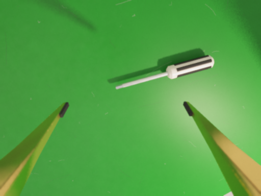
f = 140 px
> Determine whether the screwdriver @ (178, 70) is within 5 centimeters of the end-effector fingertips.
No
